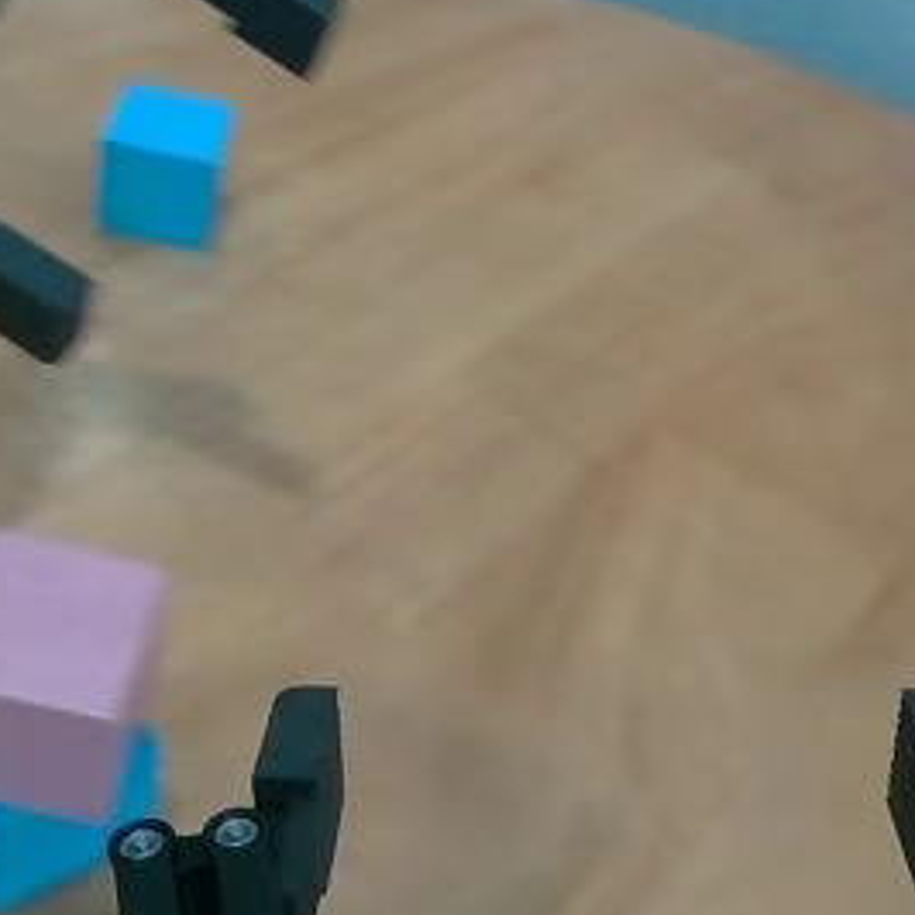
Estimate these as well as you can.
Not the length, the width: how wide is the lone blue block near 166,166, in cm? Reply in plain English. -> The lone blue block near 166,166 measures 3.3 centimetres across.
Which one's nearer, the pink block near 42,665 or the lone blue block near 166,166? Reply in plain English. -> Of the two, the pink block near 42,665 and the lone blue block near 166,166, the one nearest the camera is the pink block.
Now find how far the lone blue block near 166,166 is from the pink block near 42,665. Use cm. Reply in plain English. -> The lone blue block near 166,166 lies at a distance from the pink block near 42,665 of about 18.7 centimetres.
